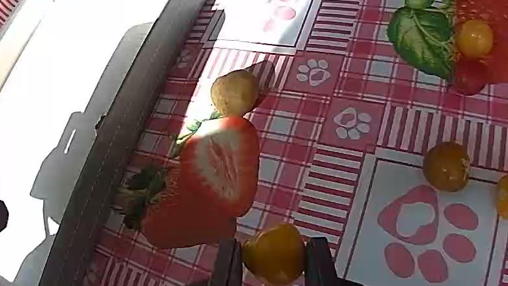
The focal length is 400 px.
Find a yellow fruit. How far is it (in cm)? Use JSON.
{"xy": [275, 253], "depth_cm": 11.7}
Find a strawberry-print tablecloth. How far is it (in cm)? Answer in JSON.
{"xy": [417, 228], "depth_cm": 16.9}
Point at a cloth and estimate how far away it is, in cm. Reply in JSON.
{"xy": [351, 72], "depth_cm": 21.4}
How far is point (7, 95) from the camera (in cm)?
31.0
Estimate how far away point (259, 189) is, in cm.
20.2
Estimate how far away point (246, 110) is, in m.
0.216
